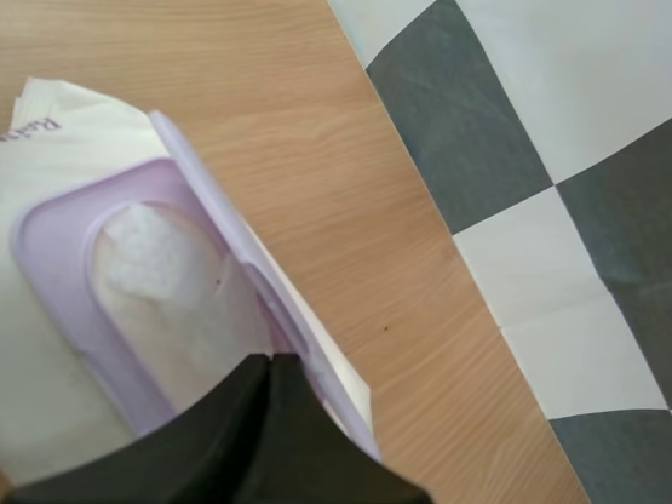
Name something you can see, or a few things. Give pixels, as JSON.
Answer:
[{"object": "raised lid", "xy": [239, 239]}]

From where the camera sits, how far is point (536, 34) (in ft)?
0.94

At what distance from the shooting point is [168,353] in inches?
5.58

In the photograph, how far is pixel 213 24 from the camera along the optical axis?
0.30 meters

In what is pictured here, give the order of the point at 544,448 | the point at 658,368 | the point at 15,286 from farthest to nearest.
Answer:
the point at 544,448, the point at 658,368, the point at 15,286

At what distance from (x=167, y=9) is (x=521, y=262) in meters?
0.29

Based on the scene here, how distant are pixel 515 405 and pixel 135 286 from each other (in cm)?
28.8

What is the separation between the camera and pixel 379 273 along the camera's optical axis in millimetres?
307

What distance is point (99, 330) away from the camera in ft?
0.45

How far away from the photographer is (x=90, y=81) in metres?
0.24

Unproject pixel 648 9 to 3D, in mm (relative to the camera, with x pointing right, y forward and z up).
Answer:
(157, 234, 122)

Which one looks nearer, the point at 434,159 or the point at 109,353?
the point at 109,353

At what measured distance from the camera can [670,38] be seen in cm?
22.9

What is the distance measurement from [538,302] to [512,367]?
2.11 inches

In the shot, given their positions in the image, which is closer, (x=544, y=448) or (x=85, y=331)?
(x=85, y=331)

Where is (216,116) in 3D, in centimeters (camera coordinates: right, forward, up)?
(-7.2, 27.9, 8.1)

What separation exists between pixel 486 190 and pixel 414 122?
0.250 ft

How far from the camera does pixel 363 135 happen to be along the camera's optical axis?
1.129 feet
